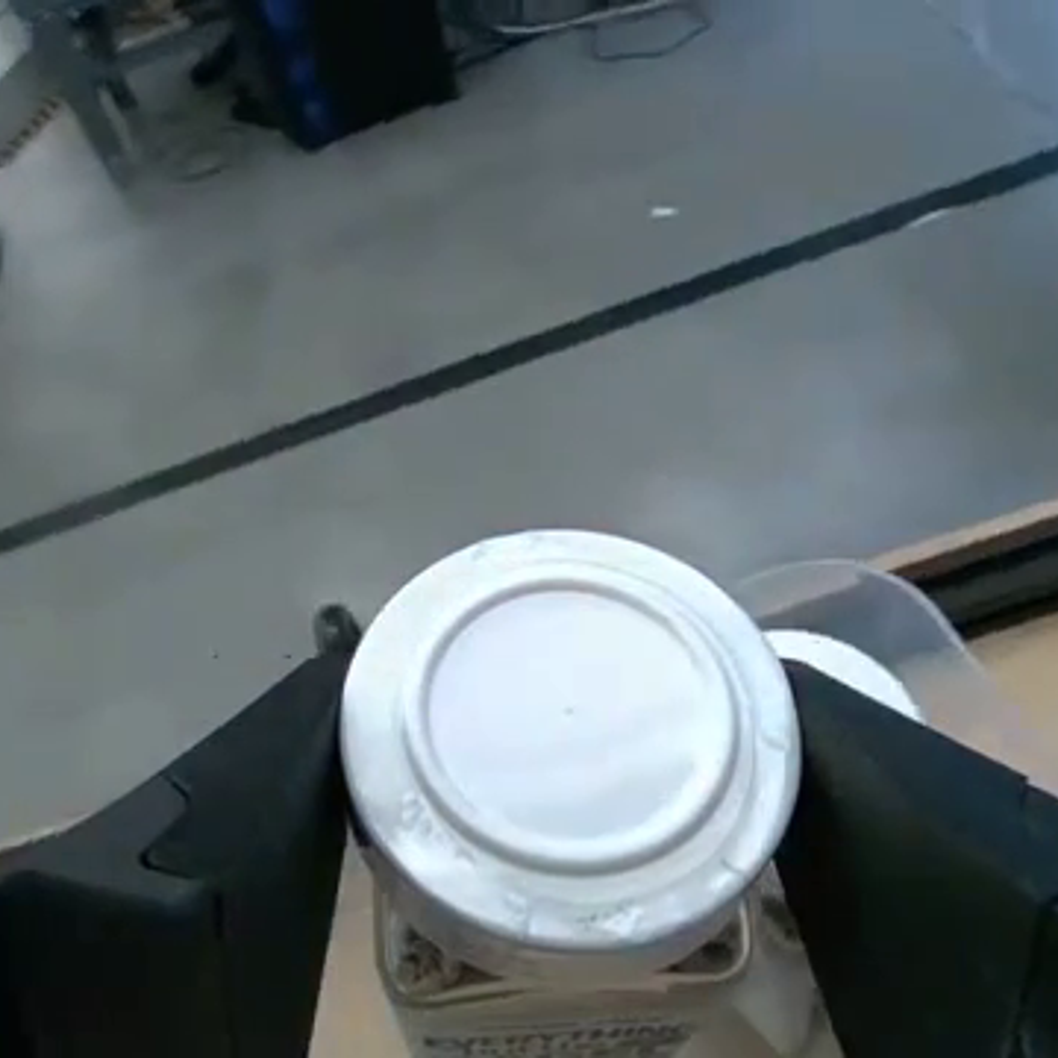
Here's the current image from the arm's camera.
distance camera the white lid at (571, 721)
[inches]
3.6

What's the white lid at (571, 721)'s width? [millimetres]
43

